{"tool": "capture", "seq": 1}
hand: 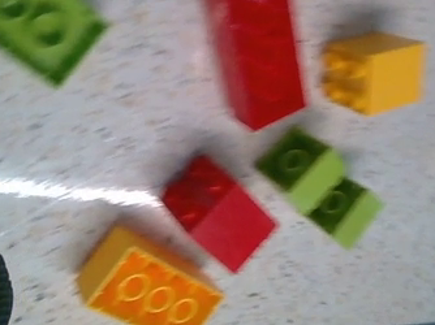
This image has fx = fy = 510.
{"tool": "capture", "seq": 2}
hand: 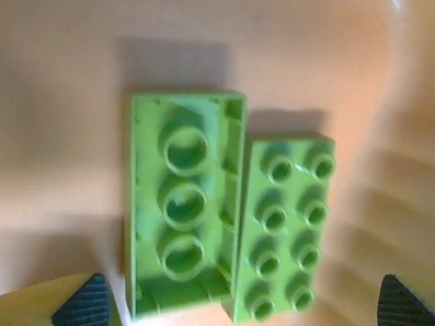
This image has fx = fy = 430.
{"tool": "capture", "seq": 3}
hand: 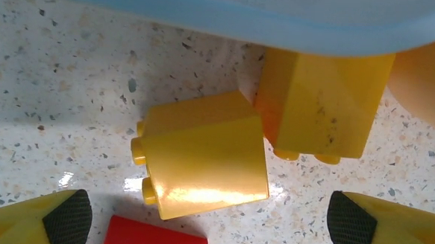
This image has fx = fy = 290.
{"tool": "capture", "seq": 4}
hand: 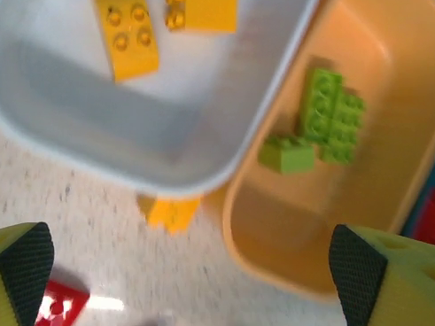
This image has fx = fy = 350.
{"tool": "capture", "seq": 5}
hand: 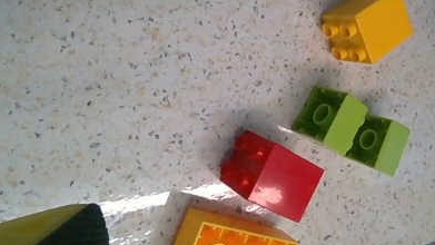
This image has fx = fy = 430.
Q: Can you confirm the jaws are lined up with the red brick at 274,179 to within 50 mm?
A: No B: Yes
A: A
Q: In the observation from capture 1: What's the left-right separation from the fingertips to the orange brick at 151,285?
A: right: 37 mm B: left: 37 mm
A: B
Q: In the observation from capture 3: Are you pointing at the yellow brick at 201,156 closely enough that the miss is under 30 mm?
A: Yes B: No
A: A
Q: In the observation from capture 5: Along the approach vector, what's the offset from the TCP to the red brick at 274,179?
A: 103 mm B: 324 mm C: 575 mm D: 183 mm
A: A
